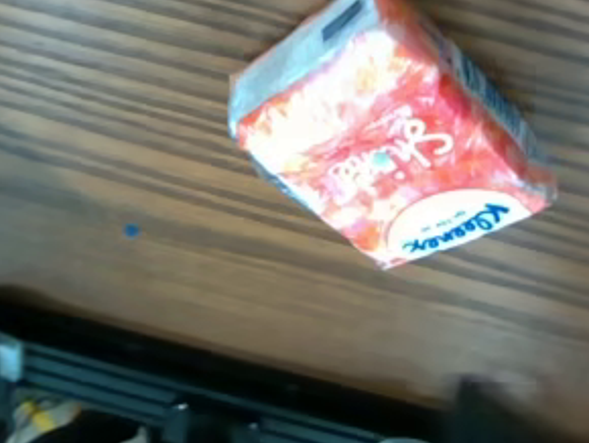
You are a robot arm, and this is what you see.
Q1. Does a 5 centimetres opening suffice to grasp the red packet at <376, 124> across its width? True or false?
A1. False

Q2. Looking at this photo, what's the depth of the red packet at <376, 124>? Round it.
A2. 16 centimetres

